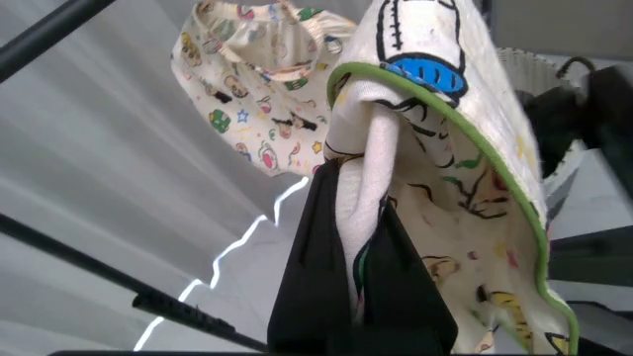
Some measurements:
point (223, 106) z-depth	63.3 centimetres
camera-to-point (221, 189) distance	139.3 centimetres
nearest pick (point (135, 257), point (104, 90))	Point (104, 90)
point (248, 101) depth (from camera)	60.0 centimetres
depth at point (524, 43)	153.4 centimetres
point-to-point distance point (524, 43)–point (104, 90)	178.7 centimetres
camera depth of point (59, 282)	113.8 centimetres
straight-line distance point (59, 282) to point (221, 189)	65.6 centimetres
